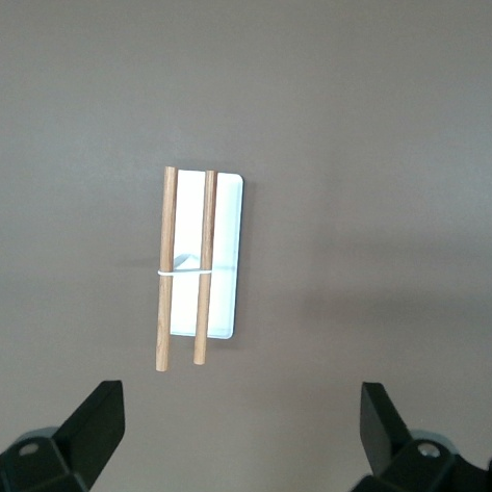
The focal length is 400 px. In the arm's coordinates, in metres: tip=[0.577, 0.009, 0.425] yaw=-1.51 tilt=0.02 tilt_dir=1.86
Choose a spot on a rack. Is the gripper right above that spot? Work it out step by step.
Rack: at (225, 261)
Where the gripper would land: (266, 269)
Offset right in the image ≈ -0.058 m
Offset up in the image ≈ 0.014 m
Image right, in the arm's axes = (cos(yaw), sin(yaw)) = (cos(-1.51), sin(-1.51)) = (0.061, -0.998)
Image up, in the arm's axes = (-sin(yaw), cos(yaw)) = (0.998, 0.061)
Move = offset right * image right + offset up * image up = -0.058 * (0.061, -0.998) + 0.014 * (0.998, 0.061) = (0.010, 0.059) m
New position = tip + move = (0.577, 0.009) + (0.010, 0.059) = (0.587, 0.068) m
Length of the move = sqrt(0.010^2 + 0.059^2) = 0.060 m
Lined up (within 0.02 m)? 0.060 >= 0.02, so no
